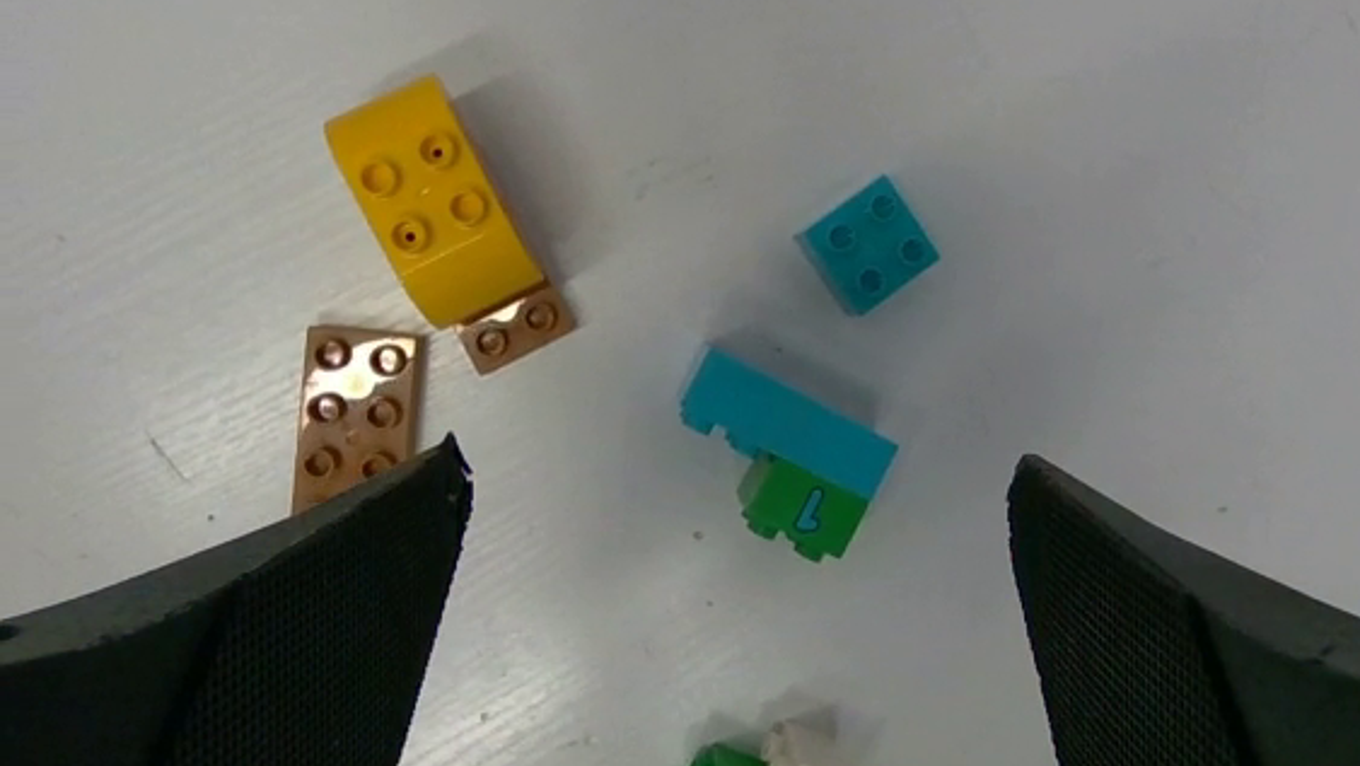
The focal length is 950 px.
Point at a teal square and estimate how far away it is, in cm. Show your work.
Location: (868, 242)
Edge pixels: (825, 278), (913, 215)
Apparent span = sqrt((913 - 825)^2 + (278 - 215)^2) = 108 px
Physical span ≈ 3.4 cm
Depth = focal length * physical span / apparent span = 950 * 3.4 / 108 = 29.9 cm
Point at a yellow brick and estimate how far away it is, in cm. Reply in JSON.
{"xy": [436, 204], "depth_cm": 24.1}
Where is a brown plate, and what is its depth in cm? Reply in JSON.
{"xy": [358, 411], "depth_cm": 27.8}
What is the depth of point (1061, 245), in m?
0.316
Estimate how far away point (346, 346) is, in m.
0.277
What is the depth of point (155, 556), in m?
0.279
